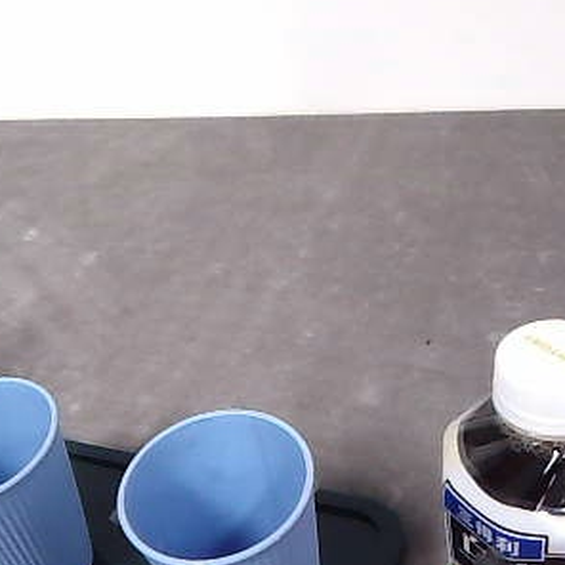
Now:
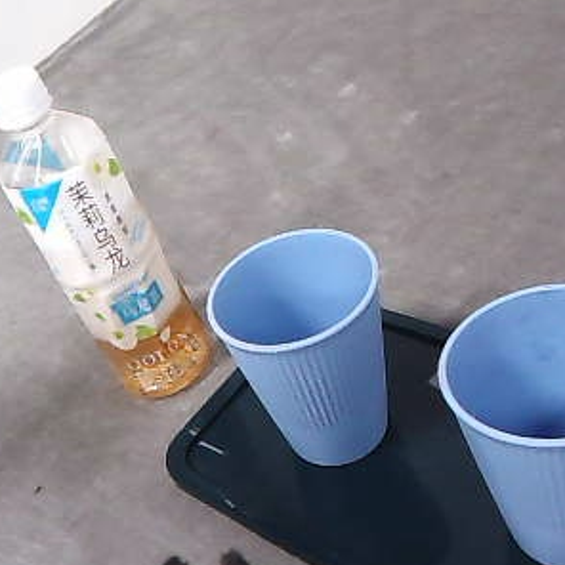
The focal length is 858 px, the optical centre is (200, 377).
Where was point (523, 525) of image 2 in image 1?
out of view
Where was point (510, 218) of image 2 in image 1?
[186, 346]
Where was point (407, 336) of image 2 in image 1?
[104, 467]
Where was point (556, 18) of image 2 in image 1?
[207, 165]
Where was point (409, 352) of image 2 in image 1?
[108, 482]
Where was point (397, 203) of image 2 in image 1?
[86, 339]
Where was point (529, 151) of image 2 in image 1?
[196, 284]
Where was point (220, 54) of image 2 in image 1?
out of view
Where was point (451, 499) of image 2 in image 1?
out of view
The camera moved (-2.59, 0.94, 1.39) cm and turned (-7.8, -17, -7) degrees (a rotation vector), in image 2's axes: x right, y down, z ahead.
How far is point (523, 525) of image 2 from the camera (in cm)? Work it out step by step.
In image 1: out of view, so can't triangulate
Depth ≈ 36.1 cm
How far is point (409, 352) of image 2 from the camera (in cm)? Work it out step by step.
In image 1: (108, 482)
Lens distortion: small
Corrected for the turn = (108, 482) rotated by (7.8, 17, 7) degrees = (359, 368)
Shift in x = 359 − 409 = -50 px
Pixels from centre = 359 − 200 = 159 px
Depth = (focal length × move right − pixels from centre × move ahead) / shift = (858 × (-2.59) − 159 × 1.39) / (-50) = (-2222.22 − 221.01) / (-50) = -2443.23 / (-50) = 48.9 cm
